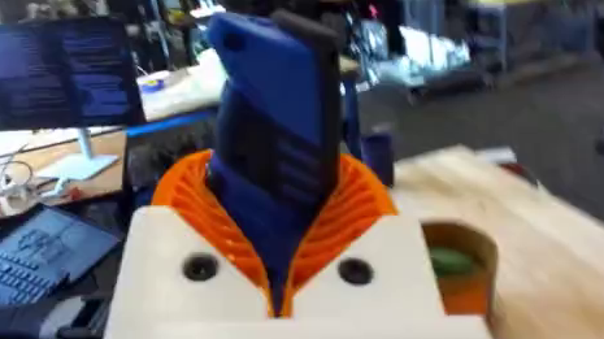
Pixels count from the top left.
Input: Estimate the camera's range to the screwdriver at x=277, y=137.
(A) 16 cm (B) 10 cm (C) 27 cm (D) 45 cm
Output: A
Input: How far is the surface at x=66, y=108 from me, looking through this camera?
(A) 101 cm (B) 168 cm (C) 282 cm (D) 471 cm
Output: B
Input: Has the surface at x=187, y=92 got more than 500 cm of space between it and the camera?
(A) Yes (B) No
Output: B
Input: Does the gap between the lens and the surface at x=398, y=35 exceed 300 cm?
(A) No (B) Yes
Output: B
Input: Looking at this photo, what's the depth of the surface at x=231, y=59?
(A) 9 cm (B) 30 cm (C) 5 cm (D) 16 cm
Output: D
